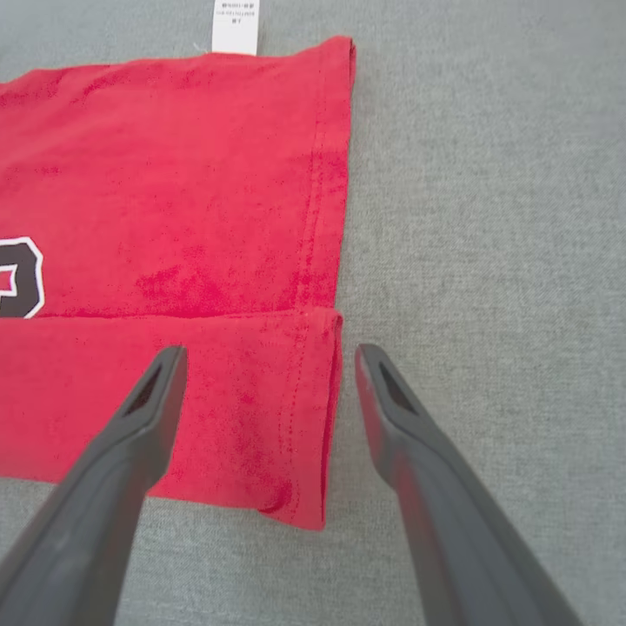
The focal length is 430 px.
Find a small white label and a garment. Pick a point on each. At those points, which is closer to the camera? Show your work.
Small white label: pixel (232, 23), depth ≈ 23.1 cm
Garment: pixel (81, 216), depth ≈ 20.9 cm
Depths: 20.9 < 23.1
Answer: garment
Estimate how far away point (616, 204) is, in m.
0.176
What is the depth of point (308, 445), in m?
0.151
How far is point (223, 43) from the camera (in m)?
0.234
